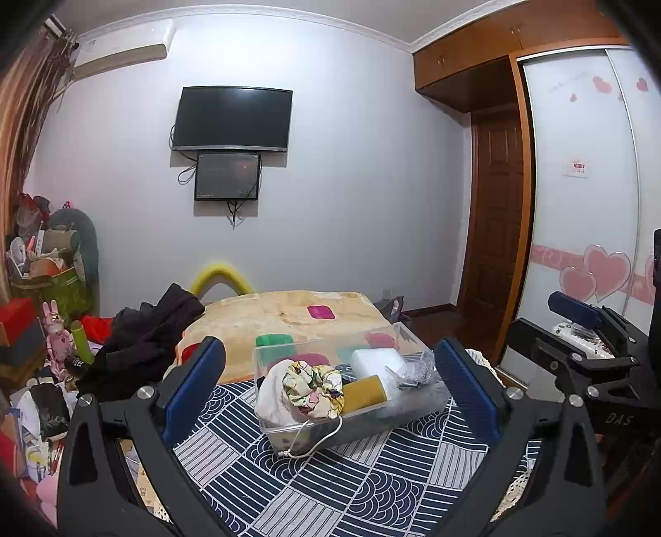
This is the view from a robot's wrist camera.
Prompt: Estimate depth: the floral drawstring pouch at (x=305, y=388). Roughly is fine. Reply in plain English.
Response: 26 cm, roughly.

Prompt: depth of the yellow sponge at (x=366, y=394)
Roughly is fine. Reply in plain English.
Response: It's 26 cm away.

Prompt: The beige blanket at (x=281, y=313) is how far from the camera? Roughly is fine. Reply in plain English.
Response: Maybe 83 cm.

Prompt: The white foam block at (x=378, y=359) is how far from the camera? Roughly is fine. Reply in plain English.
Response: Depth: 33 cm.

